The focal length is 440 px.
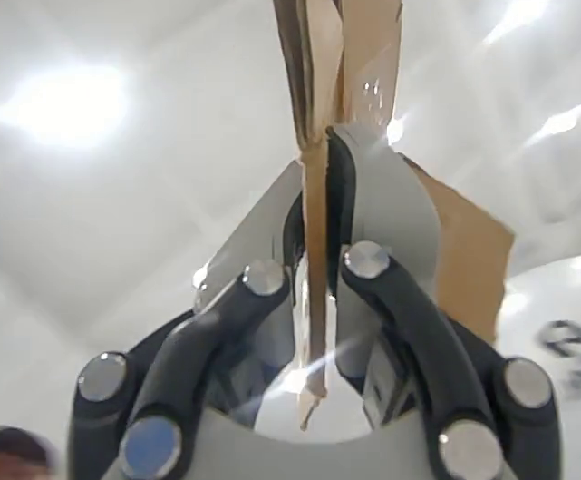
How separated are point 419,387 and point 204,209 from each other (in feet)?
14.564

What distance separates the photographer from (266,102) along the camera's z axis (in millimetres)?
4083

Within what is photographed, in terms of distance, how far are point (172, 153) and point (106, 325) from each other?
1.953 metres

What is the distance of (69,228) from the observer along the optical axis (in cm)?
418.9

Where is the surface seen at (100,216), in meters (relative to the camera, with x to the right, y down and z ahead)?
(-1.794, -0.239, 4.202)

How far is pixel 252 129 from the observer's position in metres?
4.164

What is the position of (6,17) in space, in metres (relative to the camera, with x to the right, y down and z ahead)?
(-2.277, -1.748, 3.167)

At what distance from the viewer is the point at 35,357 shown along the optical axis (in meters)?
4.742

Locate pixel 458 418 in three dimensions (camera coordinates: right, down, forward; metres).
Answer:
(0.024, 0.025, 0.067)

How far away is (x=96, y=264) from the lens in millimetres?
4404

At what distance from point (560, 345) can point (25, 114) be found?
168.43 inches

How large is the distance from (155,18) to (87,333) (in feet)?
10.608

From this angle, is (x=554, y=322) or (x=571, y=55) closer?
(x=554, y=322)

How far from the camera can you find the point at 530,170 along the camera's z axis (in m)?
4.937

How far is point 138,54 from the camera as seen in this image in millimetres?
3648

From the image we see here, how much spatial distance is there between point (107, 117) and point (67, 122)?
0.343 meters

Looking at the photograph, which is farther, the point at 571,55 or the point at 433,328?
the point at 571,55

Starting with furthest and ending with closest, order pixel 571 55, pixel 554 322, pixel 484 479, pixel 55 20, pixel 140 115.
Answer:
pixel 571 55, pixel 140 115, pixel 55 20, pixel 554 322, pixel 484 479

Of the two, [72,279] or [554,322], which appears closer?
[554,322]

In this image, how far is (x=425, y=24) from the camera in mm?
4004

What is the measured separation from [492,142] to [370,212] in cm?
525.3

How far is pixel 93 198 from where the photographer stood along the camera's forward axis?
410.9cm

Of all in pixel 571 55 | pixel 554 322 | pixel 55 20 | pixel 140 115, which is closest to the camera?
pixel 554 322
